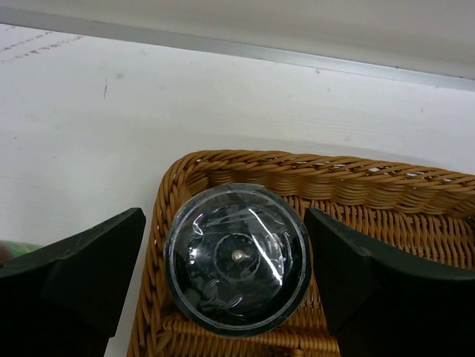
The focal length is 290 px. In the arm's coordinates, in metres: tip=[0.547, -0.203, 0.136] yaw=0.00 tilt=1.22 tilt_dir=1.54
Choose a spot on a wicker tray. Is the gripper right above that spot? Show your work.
Wicker tray: at (416, 208)
Where the gripper would land: (222, 214)
Offset right in the picture ≈ 0.173 m
Offset up in the picture ≈ 0.027 m
Picture right, in the arm's axes = (cos(yaw), sin(yaw)) = (cos(0.00), sin(0.00)) = (1.000, 0.000)
Picture up, in the arm's axes = (-sin(yaw), cos(yaw)) = (0.000, 1.000)
Move = offset right × picture right + offset up × picture up = 0.173 × (1.000, 0.000) + 0.027 × (0.000, 1.000) = (0.173, 0.027) m
Goal = tip + move = (0.547, -0.203) + (0.173, 0.027) = (0.720, -0.176) m
Distance to move = √(0.173² + 0.027²) = 0.175 m
Lined up (within 0.02 m)? 0.175 ≥ 0.02, so no
